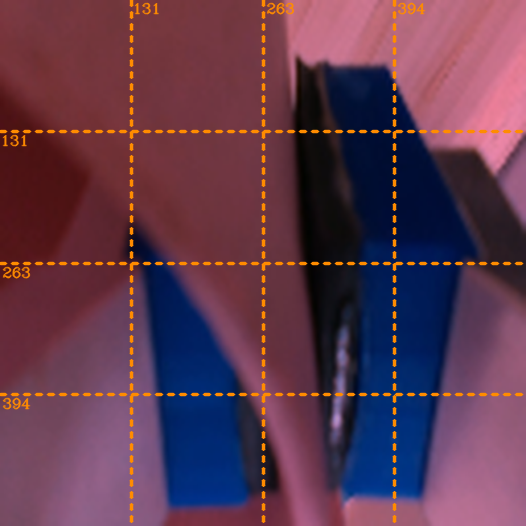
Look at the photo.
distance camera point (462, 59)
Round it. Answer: roughly 0.68 m
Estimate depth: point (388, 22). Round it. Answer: roughly 0.65 m
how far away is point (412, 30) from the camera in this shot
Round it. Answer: roughly 0.66 m
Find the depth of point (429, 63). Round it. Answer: roughly 0.68 m
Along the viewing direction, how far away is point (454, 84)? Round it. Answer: roughly 0.70 m
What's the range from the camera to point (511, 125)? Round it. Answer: roughly 0.72 m
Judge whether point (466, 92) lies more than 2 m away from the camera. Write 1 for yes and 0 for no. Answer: 0
